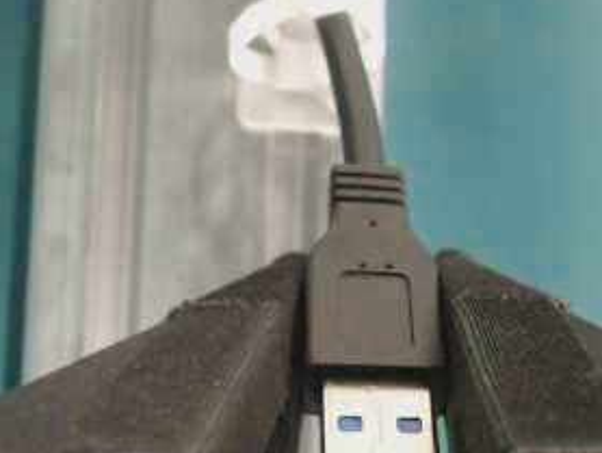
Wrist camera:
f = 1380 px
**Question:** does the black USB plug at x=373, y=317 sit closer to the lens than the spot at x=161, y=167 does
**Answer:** yes

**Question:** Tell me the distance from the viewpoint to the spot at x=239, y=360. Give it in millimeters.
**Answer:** 113 mm

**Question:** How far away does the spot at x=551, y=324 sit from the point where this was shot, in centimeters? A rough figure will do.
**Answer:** 12 cm

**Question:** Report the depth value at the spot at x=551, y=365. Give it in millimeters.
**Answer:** 109 mm

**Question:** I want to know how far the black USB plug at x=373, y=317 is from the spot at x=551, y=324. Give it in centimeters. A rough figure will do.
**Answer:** 3 cm

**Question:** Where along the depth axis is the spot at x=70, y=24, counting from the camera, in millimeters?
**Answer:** 254 mm

